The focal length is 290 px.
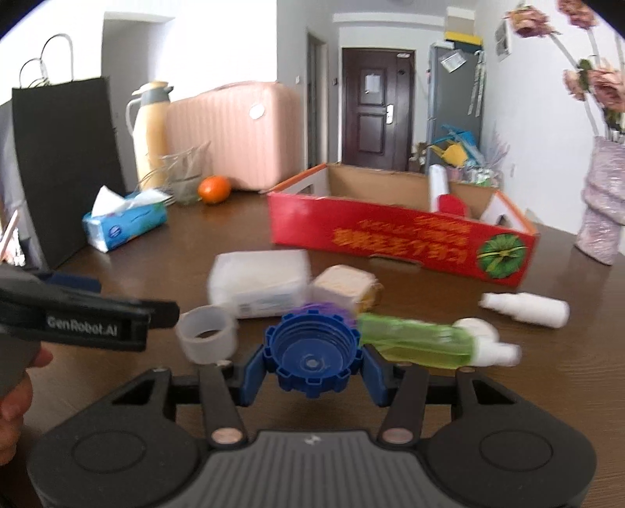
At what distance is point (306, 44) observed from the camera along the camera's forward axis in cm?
261.7

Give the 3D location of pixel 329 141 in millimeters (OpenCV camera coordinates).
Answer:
(241, -2138, 4026)

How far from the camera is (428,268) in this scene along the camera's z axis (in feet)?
1.067

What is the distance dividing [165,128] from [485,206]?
2.316ft

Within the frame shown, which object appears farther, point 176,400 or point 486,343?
point 486,343

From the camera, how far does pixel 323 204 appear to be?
325 millimetres

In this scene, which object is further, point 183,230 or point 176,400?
point 183,230

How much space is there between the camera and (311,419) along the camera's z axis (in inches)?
6.69

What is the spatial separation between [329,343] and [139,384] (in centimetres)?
9.3

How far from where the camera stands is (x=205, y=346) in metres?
0.197

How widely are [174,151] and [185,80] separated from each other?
2984 millimetres

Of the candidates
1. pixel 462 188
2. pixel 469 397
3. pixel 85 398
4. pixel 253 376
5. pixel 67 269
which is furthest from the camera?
pixel 462 188

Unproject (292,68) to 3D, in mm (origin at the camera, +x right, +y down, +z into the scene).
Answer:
(-232, -2312, 2510)

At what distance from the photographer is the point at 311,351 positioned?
0.141m

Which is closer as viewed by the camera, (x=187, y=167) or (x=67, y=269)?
(x=67, y=269)

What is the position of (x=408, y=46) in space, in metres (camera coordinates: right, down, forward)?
(1.461, -3.638, 3.191)

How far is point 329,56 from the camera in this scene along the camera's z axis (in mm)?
3322

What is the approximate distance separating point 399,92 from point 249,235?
181.89 inches

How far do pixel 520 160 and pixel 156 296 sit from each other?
1.892m

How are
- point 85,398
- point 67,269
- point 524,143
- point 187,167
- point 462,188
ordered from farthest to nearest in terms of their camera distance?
point 524,143 → point 187,167 → point 462,188 → point 67,269 → point 85,398

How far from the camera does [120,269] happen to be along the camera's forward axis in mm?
337

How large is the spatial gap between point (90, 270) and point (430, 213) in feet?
1.501

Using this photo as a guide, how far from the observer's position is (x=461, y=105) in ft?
7.302
